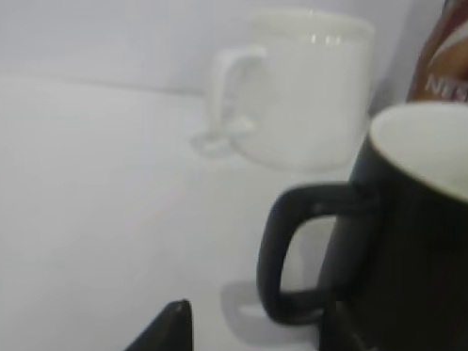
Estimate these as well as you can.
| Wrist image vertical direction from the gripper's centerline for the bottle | Up. |
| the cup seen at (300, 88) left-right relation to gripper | Right. |
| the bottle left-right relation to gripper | Right. |
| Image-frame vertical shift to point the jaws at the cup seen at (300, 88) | Up. |
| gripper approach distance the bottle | 19.4 centimeters. |
